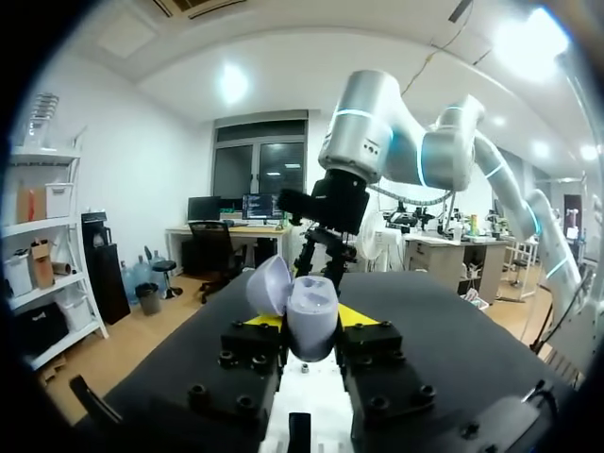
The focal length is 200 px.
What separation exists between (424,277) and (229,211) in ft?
9.59

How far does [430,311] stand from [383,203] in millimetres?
2543

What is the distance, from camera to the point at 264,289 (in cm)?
9.2

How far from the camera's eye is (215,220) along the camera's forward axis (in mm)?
2537

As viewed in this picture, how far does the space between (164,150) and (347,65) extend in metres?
2.52

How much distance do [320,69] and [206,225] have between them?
80.10 inches

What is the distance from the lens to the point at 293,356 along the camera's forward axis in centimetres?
25.9

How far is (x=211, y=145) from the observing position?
117.36 inches

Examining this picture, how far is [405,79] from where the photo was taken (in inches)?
62.56

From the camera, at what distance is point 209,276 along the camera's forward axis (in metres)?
2.52

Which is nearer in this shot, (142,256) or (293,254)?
(142,256)

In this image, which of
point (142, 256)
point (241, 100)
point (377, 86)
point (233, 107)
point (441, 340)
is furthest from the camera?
point (233, 107)

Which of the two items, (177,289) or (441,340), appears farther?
(177,289)

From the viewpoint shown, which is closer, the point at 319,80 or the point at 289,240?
the point at 319,80

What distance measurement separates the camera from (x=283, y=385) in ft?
0.65

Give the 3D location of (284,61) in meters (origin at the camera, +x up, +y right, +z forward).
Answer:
(1.750, -0.273, 1.488)

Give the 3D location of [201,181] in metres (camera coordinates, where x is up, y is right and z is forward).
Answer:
(0.830, -1.845, 2.918)

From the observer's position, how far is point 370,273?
682mm

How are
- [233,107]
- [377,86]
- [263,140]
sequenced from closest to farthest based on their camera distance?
[377,86], [233,107], [263,140]

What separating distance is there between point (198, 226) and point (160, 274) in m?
0.82

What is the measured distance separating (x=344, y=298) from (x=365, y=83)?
469mm

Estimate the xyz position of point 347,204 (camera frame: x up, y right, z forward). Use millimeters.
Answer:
(34, 47, 251)

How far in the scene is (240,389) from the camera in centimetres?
4.8
